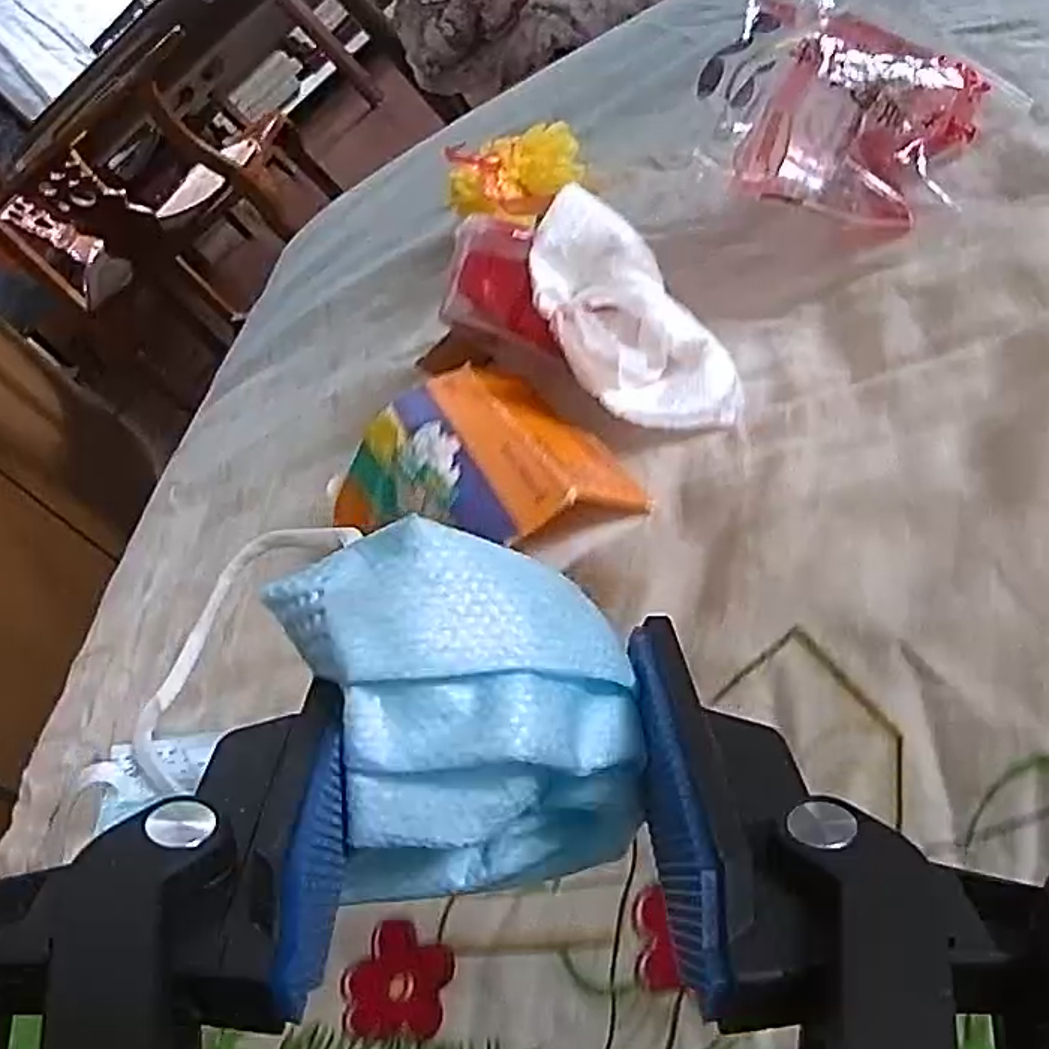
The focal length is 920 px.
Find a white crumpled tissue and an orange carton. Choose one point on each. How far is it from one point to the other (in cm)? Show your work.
White crumpled tissue: at (634, 328), depth ≈ 23.5 cm
Orange carton: at (499, 478), depth ≈ 20.6 cm
Gap across the image ≈ 5.0 cm
Depth gap = 23.5 − 20.6 = 2.9 cm
Straight-line distance = √(gap across the image² + depth gap²) = √(5.0² + 2.9²) = 5.8 cm
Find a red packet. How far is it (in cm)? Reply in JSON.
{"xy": [499, 291], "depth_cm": 26.3}
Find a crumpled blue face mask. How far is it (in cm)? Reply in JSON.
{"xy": [469, 703], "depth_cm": 9.3}
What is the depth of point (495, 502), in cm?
20.3
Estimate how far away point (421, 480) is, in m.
0.224
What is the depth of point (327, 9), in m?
3.243
